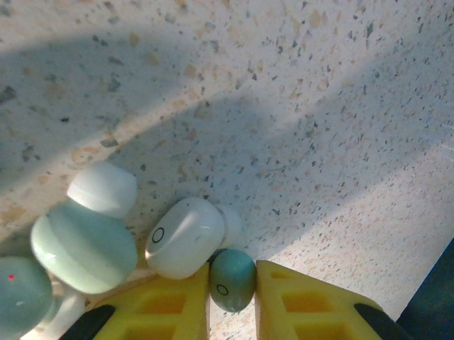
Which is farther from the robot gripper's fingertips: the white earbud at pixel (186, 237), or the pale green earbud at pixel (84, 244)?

the pale green earbud

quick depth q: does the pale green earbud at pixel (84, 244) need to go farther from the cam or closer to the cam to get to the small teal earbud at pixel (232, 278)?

farther

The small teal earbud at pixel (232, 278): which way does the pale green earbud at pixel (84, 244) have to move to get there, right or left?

right

